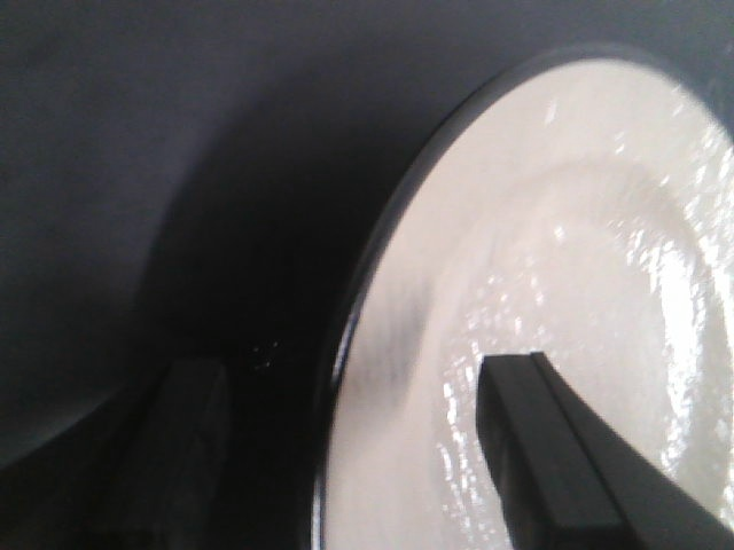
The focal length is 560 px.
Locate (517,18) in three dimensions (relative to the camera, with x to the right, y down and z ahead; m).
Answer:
(0.063, -0.089, 0.217)

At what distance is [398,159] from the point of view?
0.577 ft

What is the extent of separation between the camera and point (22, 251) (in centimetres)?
12.0

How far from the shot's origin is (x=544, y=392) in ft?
0.302

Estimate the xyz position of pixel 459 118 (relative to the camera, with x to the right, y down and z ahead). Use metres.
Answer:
(0.023, -0.028, 0.121)

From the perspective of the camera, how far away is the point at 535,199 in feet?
0.542

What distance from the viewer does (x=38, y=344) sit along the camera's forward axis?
121 mm

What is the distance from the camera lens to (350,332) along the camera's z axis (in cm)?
10.6

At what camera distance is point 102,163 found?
0.129 metres

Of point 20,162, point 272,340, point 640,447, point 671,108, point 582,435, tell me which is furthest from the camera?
point 640,447

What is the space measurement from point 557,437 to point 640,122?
12.7cm

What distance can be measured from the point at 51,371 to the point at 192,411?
0.051m

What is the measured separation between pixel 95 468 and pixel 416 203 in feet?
0.242

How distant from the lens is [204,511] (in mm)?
93

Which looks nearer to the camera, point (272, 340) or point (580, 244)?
point (272, 340)

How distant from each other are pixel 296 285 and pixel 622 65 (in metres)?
0.109

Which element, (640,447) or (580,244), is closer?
(580,244)

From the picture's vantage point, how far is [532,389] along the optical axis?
0.093m

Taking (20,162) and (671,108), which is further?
(671,108)

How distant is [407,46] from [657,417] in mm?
166

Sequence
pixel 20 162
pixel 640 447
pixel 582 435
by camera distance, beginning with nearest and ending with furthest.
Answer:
pixel 582 435 → pixel 20 162 → pixel 640 447

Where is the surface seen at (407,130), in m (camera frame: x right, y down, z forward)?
(0.017, -0.038, 0.180)

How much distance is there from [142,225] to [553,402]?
97 millimetres
